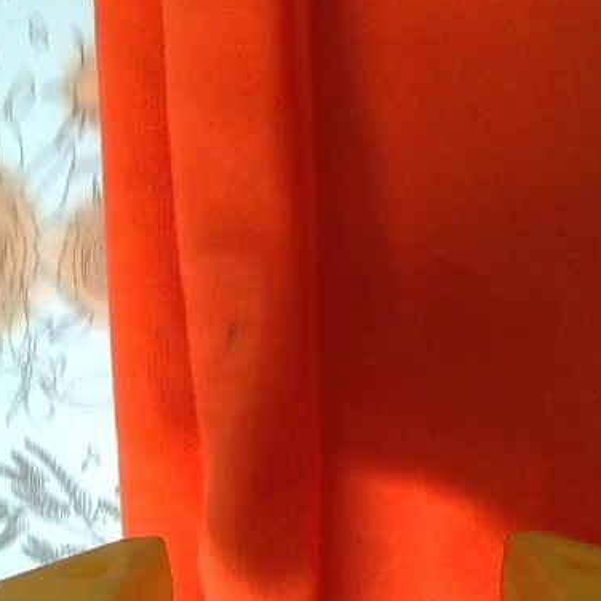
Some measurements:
### Relative to my fingertips, how far to the side is the orange cloth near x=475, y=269? Report lengths in centimetres. Roughly is fine.
right by 2 cm

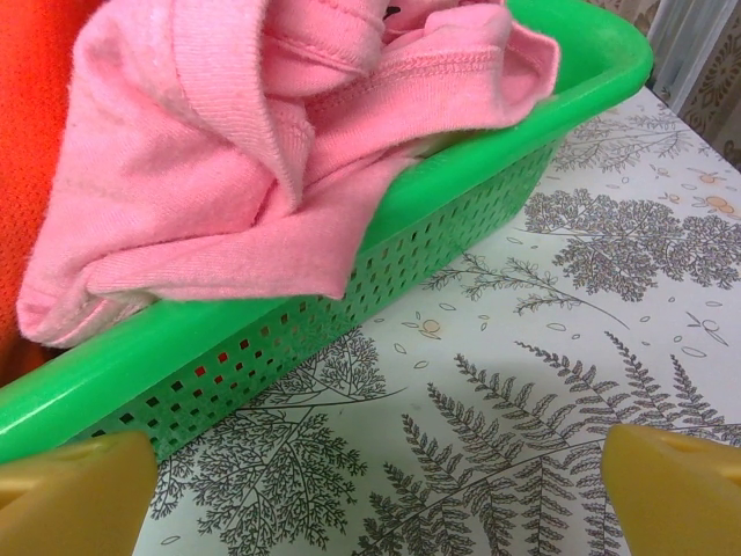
### Relative to my fingertips, how far to the side is the basket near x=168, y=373? Report lengths in centimetres. Roughly is fine.
left by 4 cm

